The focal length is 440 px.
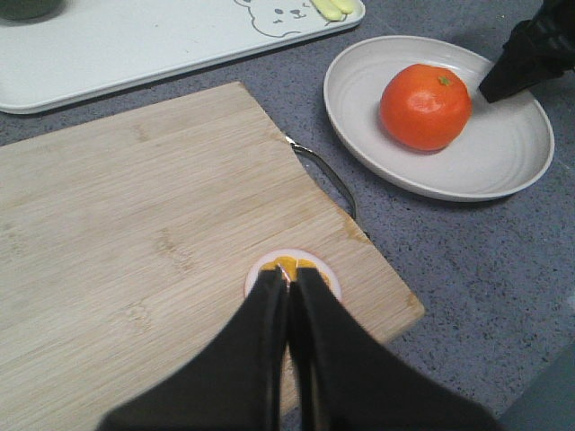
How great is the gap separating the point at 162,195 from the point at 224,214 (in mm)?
44

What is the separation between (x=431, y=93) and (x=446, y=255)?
12.4 centimetres

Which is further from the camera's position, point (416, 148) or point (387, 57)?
point (387, 57)

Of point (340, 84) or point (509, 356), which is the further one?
point (340, 84)

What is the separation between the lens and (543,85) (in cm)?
46.8

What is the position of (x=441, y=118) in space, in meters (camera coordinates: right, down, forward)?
(0.119, -0.060, 0.342)

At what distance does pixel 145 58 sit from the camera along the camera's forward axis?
398 millimetres

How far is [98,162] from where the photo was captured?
0.306 meters

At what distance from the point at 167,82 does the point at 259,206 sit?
164 mm

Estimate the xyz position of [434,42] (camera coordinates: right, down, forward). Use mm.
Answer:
(145, -151, 439)

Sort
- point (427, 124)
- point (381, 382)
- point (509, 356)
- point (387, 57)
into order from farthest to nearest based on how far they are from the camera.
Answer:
1. point (387, 57)
2. point (427, 124)
3. point (509, 356)
4. point (381, 382)

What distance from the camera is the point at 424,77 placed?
0.350 meters

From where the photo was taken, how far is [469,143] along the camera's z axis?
398 mm

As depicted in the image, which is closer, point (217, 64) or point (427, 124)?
point (427, 124)

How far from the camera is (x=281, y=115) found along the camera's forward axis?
0.385 m

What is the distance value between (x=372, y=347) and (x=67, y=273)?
22.6cm

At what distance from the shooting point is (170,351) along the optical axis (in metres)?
0.236

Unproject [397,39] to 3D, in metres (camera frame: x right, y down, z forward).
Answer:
(0.107, -0.154, 0.435)

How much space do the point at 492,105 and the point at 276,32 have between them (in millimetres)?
226

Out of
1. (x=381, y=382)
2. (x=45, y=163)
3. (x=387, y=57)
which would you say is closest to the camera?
(x=381, y=382)

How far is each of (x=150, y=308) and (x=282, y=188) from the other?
120 millimetres

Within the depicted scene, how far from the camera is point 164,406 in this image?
61 millimetres

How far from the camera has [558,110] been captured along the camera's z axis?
447 millimetres
